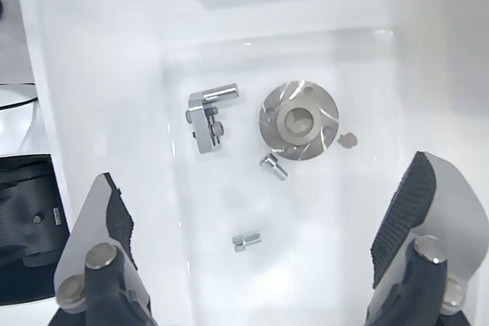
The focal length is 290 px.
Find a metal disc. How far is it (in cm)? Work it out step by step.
Pixel: (298, 115)
Opposite edges: (263, 137), (335, 103)
Span in pixels = sqrt((335 - 263)^2 + (137 - 103)^2) = 80 px
Physical span ≈ 5.7 cm
Distance from the camera = focal length * physical span / span in pixels = 290 * 5.7 / 80 = 20.7 cm
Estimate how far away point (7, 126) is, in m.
0.50
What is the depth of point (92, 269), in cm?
7.6
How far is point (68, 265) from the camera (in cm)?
8.1
